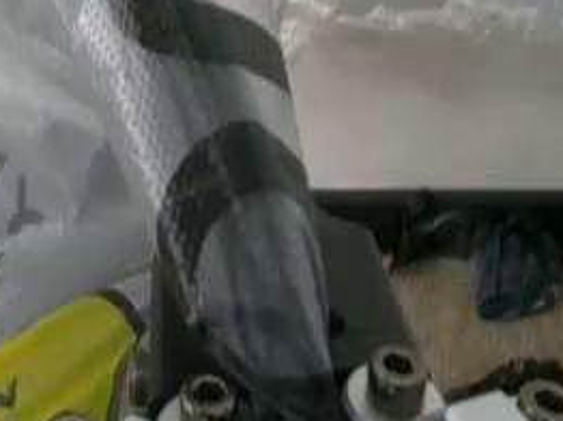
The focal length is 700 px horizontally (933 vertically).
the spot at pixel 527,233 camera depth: 548 millimeters
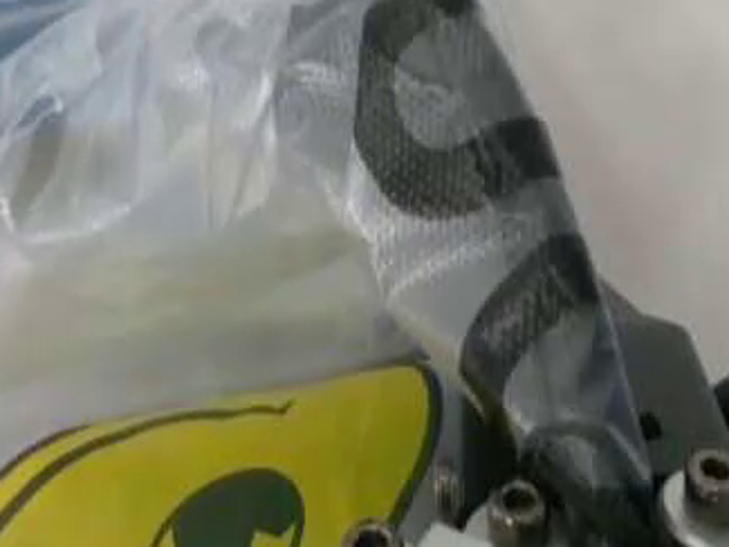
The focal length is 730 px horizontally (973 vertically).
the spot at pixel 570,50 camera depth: 382 millimeters
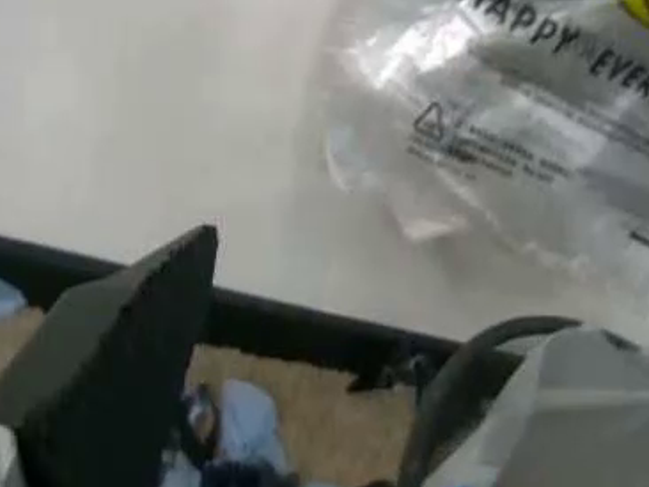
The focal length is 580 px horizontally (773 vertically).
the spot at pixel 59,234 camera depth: 451 millimeters
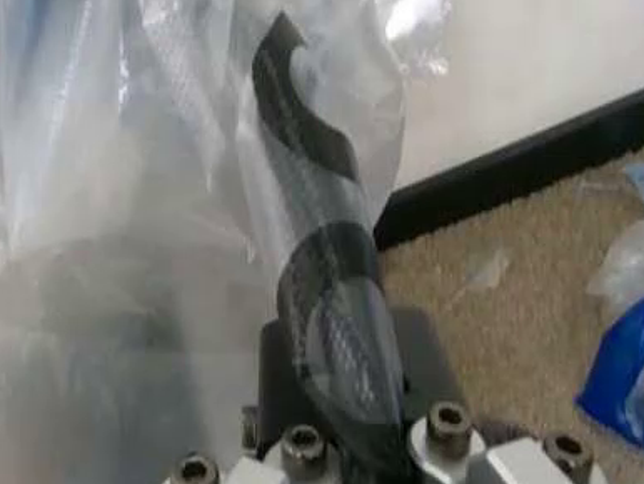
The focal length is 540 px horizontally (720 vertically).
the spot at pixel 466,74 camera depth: 482 millimeters
